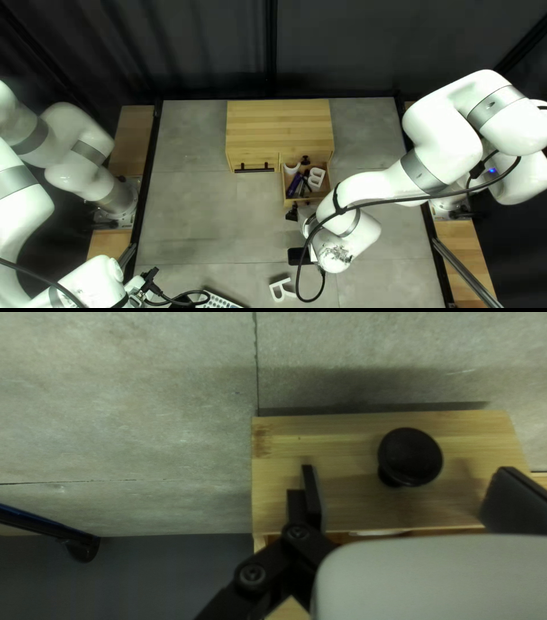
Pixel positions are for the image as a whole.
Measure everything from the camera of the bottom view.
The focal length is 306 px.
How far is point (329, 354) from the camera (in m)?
0.150
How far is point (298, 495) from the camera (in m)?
0.134
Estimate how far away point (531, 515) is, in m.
0.124
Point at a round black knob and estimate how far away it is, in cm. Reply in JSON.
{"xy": [410, 457], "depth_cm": 16.2}
